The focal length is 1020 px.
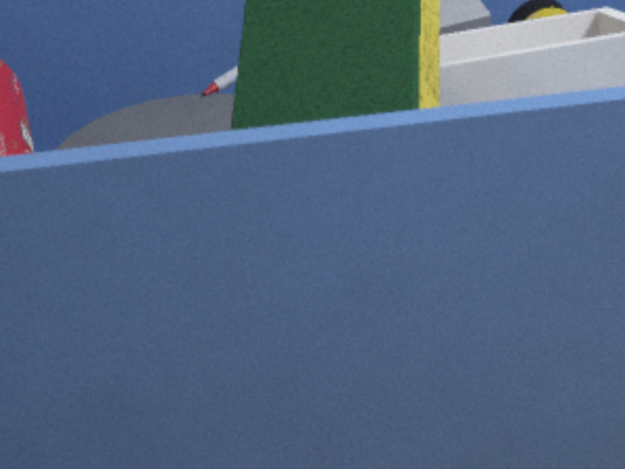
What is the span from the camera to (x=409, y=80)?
0.36 metres

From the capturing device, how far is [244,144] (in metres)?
0.30

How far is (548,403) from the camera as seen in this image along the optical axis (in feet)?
1.29

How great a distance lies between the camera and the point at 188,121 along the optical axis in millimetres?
593

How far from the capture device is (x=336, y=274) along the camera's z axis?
0.34 m

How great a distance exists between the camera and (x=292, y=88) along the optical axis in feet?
1.25
